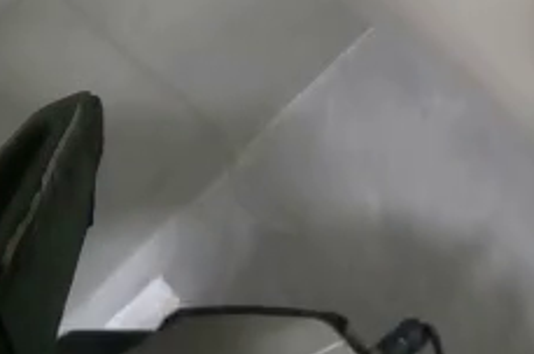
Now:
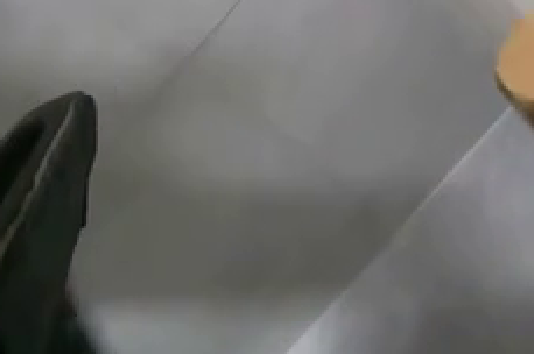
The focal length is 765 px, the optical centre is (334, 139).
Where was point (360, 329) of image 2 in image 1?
[195, 247]
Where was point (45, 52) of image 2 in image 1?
out of view
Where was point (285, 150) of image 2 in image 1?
[135, 73]
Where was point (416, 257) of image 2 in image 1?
[255, 180]
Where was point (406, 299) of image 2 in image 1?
[243, 219]
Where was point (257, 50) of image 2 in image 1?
out of view
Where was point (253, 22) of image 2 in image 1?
out of view
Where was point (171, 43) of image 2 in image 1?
out of view
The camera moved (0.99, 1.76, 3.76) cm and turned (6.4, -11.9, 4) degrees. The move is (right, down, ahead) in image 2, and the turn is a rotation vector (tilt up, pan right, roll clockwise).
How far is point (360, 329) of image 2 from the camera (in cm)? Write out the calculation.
In image 1: (195, 247)
Lens distortion: small
Without the rotation = (195, 247) rotated by (-6.4, 11.9, -4) degrees = (365, 338)
Shift in y = 338 - 329 = 9 px, too small to triangulate
Depth ≈ 90.3 cm
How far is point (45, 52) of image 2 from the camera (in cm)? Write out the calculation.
In image 1: out of view, so can't triangulate
Depth ≈ 55.9 cm
